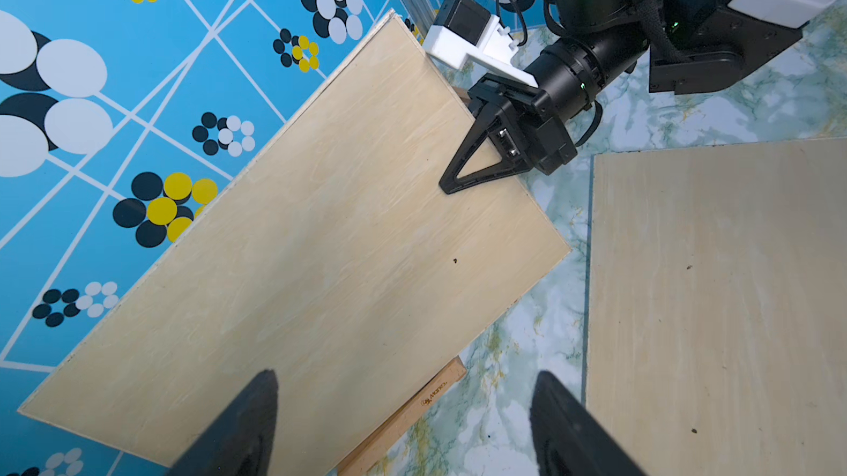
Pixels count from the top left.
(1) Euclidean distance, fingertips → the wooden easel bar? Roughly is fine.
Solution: approximately 42 cm
